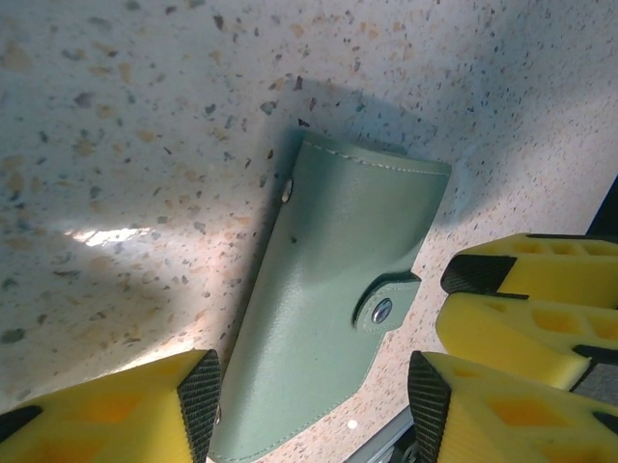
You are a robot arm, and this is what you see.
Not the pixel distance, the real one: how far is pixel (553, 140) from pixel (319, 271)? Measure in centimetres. 20.7
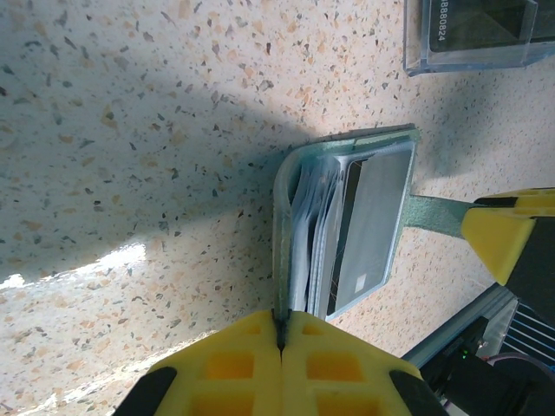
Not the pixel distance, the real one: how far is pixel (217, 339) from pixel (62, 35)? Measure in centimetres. 7.9
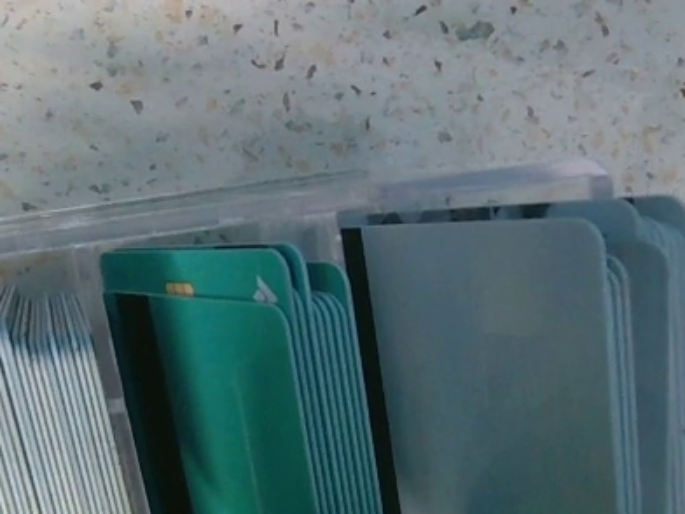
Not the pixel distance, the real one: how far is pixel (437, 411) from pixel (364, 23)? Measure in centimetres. 8.3
